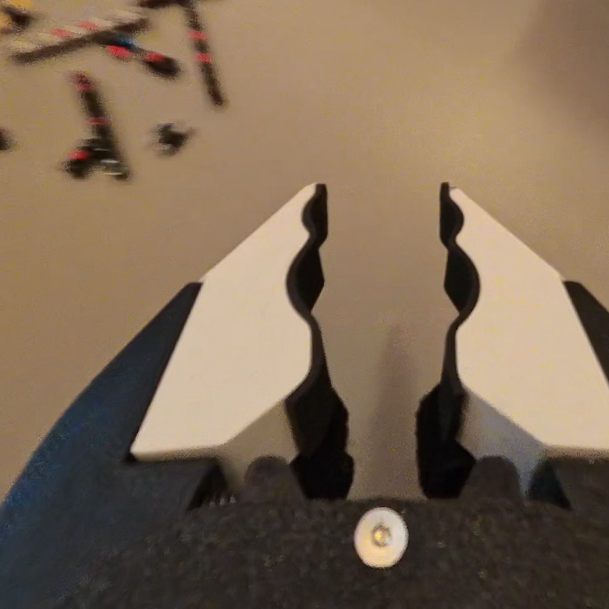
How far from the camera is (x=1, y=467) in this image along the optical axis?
10.18 inches

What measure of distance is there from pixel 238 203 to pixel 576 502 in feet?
0.72

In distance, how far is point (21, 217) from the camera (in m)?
0.27

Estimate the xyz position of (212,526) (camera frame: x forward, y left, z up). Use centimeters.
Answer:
(5.8, 0.9, -2.4)

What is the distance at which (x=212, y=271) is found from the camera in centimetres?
10.2

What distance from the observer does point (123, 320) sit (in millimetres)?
254

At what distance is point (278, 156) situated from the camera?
0.800ft

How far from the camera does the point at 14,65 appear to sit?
286 mm

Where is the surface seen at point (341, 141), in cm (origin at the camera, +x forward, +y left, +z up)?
(23.6, -2.3, 9.4)

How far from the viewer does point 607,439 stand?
0.06 meters

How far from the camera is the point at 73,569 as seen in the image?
0.204 ft

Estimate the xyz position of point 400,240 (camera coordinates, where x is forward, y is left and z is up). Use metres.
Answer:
(0.224, -0.053, 0.036)

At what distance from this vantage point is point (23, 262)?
0.885 feet
